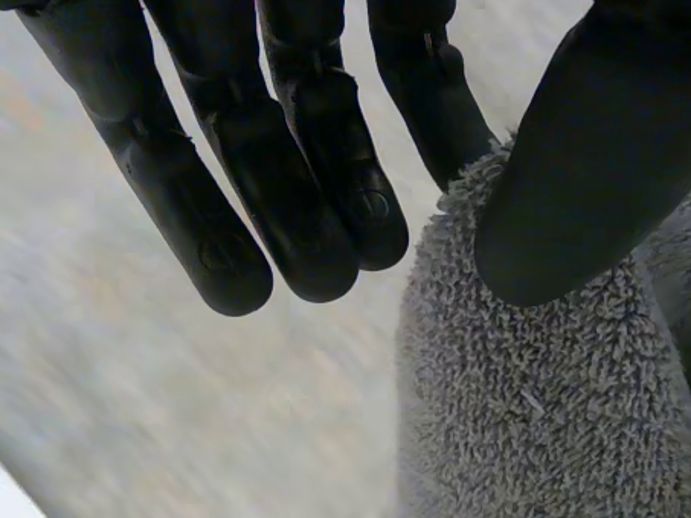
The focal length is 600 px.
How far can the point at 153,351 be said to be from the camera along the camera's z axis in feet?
1.94

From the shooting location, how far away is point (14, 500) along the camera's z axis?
0.57m

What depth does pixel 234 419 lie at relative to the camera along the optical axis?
1.948 ft

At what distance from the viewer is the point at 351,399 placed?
599mm

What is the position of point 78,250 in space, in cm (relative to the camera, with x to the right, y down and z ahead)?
(-25.4, -0.7, 59.2)

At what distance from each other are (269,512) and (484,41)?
52.5 centimetres

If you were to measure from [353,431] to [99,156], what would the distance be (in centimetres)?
36.4

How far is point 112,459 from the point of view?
0.59 metres

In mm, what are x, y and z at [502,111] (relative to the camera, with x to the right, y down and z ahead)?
(161, -150, 616)

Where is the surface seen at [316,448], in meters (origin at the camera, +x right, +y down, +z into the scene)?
(-0.029, 0.193, 0.596)

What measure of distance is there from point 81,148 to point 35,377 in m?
0.22

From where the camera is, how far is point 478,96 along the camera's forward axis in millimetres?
615

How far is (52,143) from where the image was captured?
594 mm

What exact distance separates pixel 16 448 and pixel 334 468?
0.31m

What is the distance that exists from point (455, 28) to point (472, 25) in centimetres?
1.8

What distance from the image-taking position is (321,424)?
1.959 ft

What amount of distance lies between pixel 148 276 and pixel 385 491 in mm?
320

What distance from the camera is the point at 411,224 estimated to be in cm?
60.9
